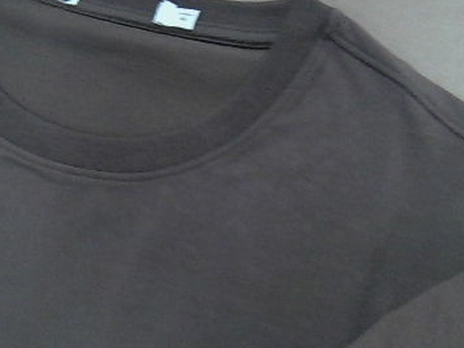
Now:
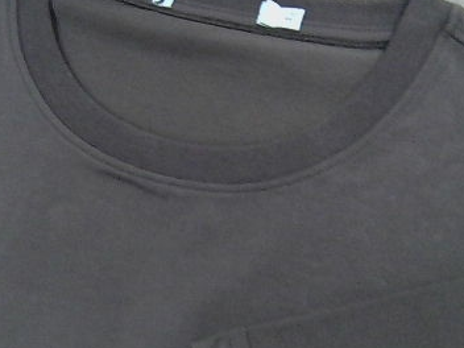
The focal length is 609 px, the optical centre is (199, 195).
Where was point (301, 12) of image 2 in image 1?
[195, 13]
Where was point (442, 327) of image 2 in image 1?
[301, 308]
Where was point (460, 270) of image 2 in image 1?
[322, 257]
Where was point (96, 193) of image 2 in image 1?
[0, 178]
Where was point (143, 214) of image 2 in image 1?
[41, 199]
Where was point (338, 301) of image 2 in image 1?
[210, 282]
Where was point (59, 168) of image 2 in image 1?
out of view
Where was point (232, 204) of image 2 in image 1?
[122, 192]
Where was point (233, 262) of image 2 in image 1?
[120, 245]
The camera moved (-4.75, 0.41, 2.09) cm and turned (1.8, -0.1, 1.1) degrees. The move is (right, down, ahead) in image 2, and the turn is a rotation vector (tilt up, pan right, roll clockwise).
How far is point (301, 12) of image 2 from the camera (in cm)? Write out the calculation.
Match in image 1: (195, 13)
Lens distortion: small
Corrected for the turn = (195, 13) rotated by (-1.8, 0.1, -1.1) degrees = (193, 34)
Disparity in x = 193 − 301 = -108 px
Pixels from centre = 193 − 199 = -6 px
Depth = (focal length × move right − pixels from centre × move ahead) / disparity = (609 × (-4.75) − (-6) × 2.09) / (-108) = (-2892.75 − (-12.54)) / (-108) = -2880.21 / (-108) = 26.7 cm
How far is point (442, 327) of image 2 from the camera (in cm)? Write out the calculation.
Match in image 1: (301, 308)
Lens distortion: small
Corrected for the turn = (301, 308) rotated by (-1.8, 0.1, -1.1) degrees = (305, 326)
Disparity in x = 305 − 442 = -137 px
Pixels from centre = 305 − 199 = 106 px
Depth = (focal length × move right − pixels from centre × move ahead) / disparity = (609 × (-4.75) − 106 × 2.09) / (-137) = (-2892.75 − 221.54) / (-137) = -3114.29 / (-137) = 22.7 cm
